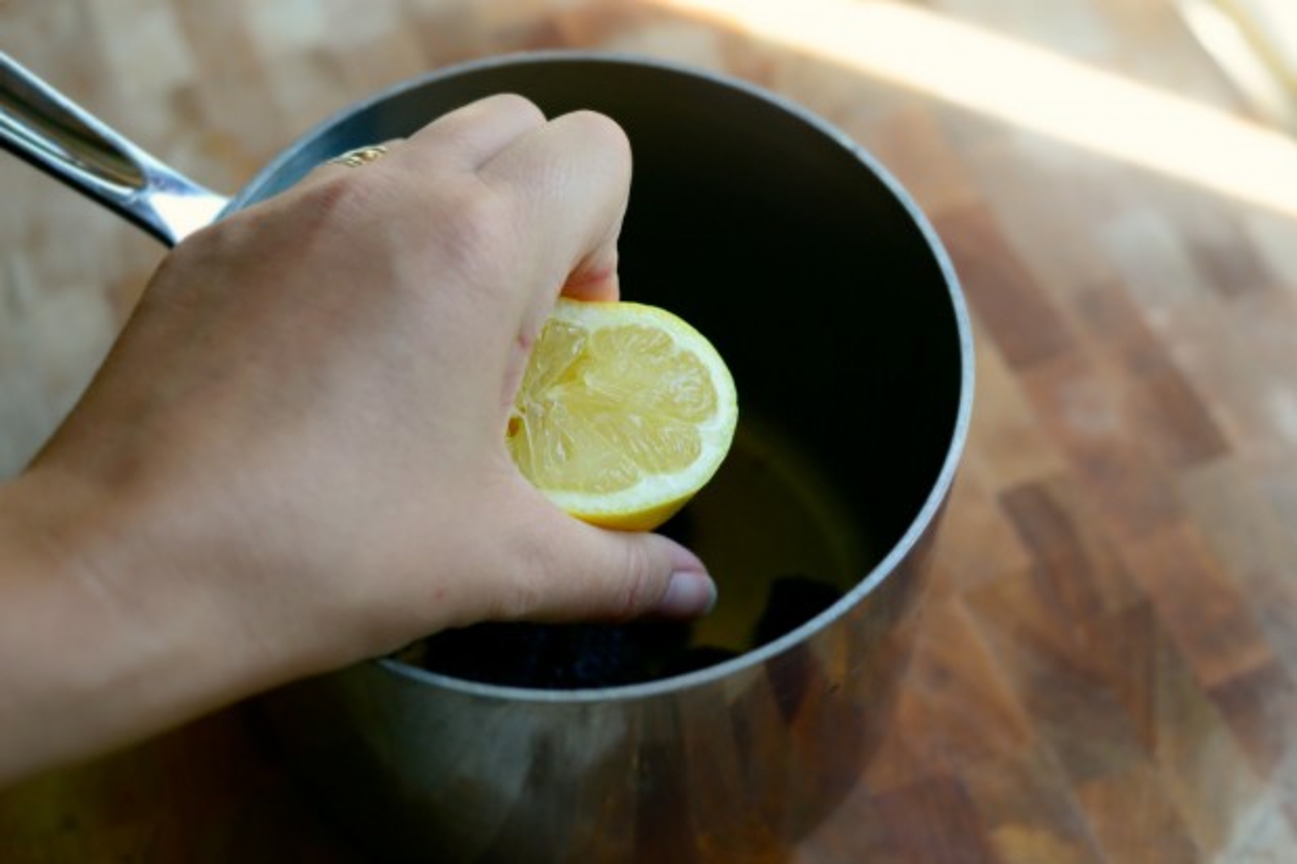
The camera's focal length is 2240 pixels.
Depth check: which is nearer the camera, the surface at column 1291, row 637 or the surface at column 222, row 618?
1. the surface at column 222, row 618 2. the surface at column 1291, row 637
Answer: 1.
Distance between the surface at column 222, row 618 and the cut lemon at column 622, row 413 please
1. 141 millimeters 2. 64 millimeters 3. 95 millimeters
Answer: 1.
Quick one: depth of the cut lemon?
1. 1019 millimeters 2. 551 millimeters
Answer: 2.
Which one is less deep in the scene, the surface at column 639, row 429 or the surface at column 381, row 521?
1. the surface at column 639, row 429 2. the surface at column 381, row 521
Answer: 2.
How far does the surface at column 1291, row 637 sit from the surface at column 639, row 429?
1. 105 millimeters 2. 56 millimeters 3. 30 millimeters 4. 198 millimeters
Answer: 4.
